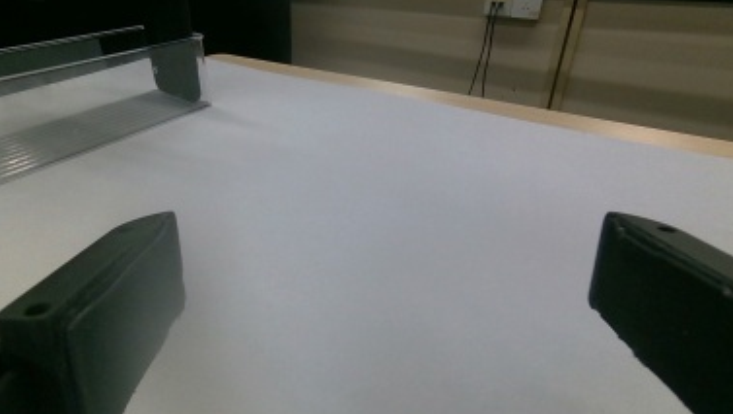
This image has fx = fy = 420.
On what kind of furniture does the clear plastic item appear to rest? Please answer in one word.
Table
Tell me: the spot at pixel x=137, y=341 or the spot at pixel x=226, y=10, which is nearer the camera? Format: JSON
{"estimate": "spot at pixel x=137, y=341"}
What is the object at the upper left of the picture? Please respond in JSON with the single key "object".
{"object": "clear plastic tray or container"}
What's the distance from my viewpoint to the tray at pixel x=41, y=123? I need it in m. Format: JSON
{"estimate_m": 0.316}
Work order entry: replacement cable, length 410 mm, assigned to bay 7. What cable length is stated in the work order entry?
410 mm
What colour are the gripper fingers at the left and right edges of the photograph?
Black or very dark grey
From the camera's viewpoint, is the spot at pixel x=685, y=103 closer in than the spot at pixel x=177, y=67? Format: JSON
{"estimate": false}
